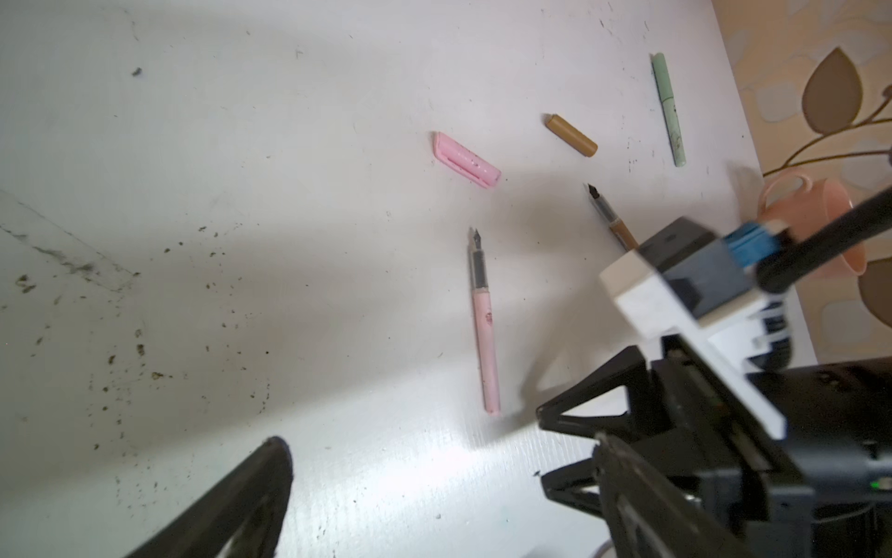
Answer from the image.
In the pointing direction, the distance still to close between the jaws and the brown pen near [609, 215] is 0.232 m.
For alignment with the brown pen near [609, 215], the direction of travel is right.
